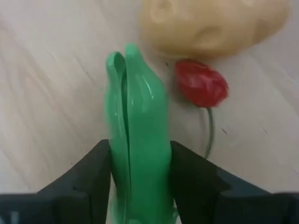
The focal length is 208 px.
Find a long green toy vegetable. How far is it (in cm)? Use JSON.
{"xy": [137, 102], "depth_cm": 8.6}
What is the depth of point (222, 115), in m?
0.11
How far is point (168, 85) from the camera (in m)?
0.11
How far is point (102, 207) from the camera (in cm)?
7.5
